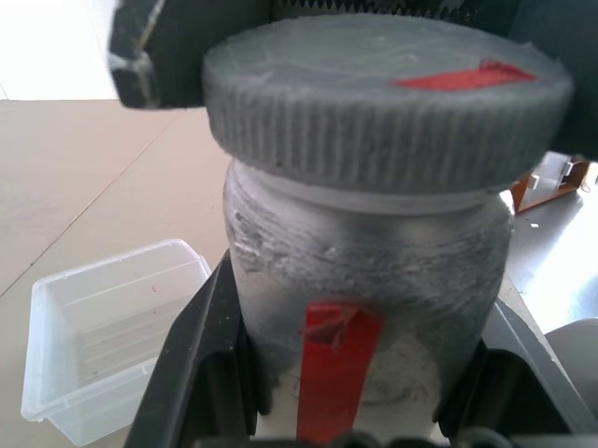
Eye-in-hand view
Report the depth value at the point at (244, 408). (in centimeters)
around 6.5 centimetres
Find the distance between the point at (393, 251) and the camera. (in centimeters)
around 5.5 centimetres
Depth-wise, the point at (86, 435) or the point at (474, 200): which comes first?
the point at (474, 200)
I'd like the distance from the camera to the point at (96, 275). (in centimeters)
around 24.2 centimetres
Depth to the point at (23, 292), please. (in centimeters)
around 28.5 centimetres
